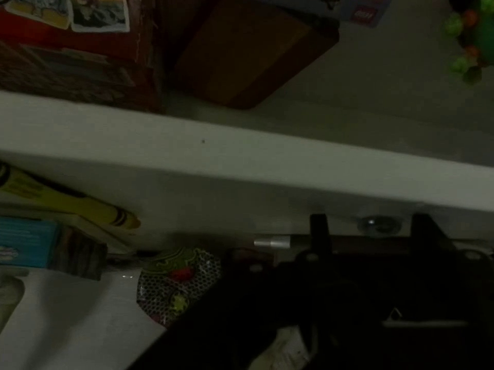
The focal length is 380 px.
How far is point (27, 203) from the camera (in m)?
0.18
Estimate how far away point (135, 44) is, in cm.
29.5
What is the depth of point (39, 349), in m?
0.44
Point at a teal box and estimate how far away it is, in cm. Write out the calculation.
Position in the image: (11, 240)
Edge pixels: (11, 264), (15, 218)
Size in pixels = √((15 - 11)² + (264 - 218)²) = 46 px
Actual size ≈ 2.1 cm
Distance = focal length · actual size / size in pixels = 380 · 2.1 / 46 = 17.3 cm
